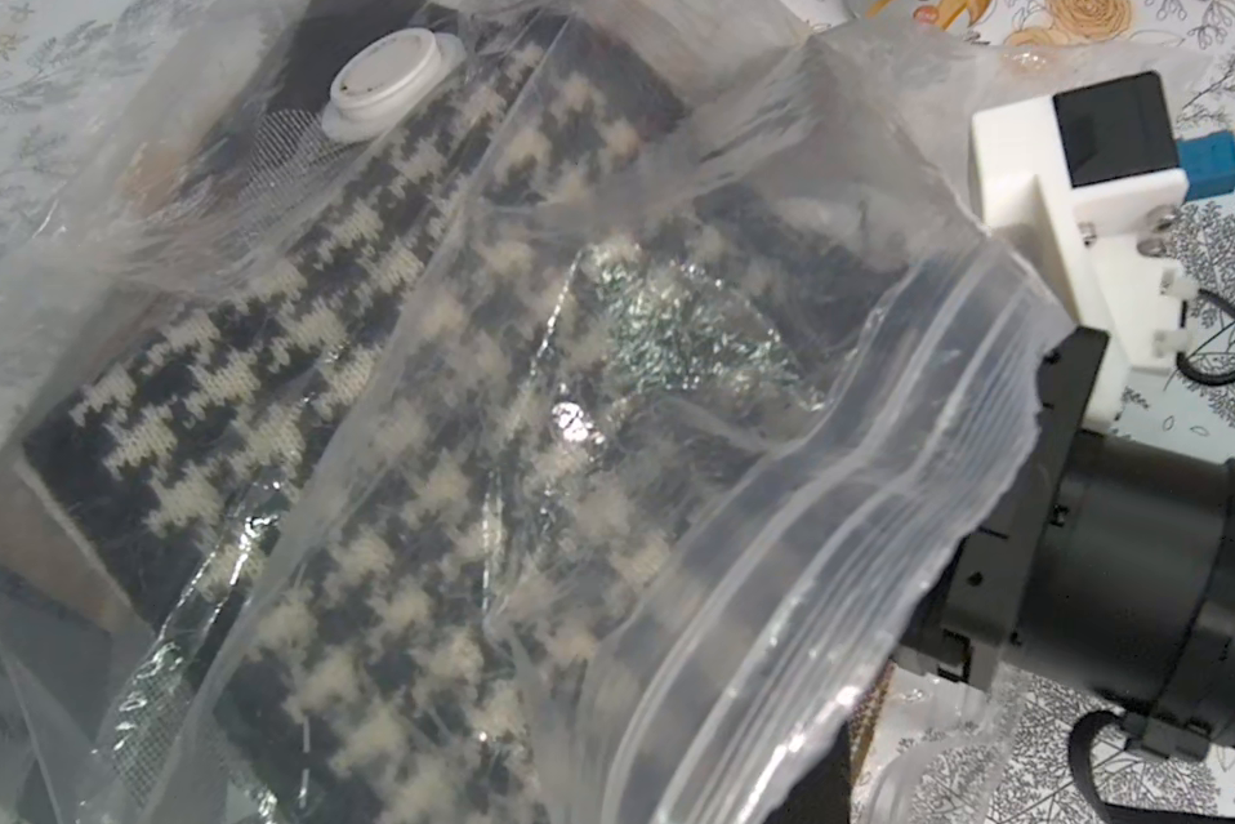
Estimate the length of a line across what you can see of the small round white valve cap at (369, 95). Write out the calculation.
Physical size: about 5.0 cm
Opposite edges: (328, 135), (437, 32)
Apparent size = sqrt((437 - 328)^2 + (135 - 32)^2) = 150 px
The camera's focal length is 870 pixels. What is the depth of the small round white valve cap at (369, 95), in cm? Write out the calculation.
Distance from the camera = focal length * physical size / apparent size = 870 * 5.0 / 150 = 29.0 cm
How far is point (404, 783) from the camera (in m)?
0.218
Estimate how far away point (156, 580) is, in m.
0.227
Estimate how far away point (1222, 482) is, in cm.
18.6
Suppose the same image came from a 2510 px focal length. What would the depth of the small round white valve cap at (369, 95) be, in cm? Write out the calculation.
Distance from the camera = focal length * physical size / apparent size = 2510 * 5.0 / 150 = 83.7 cm
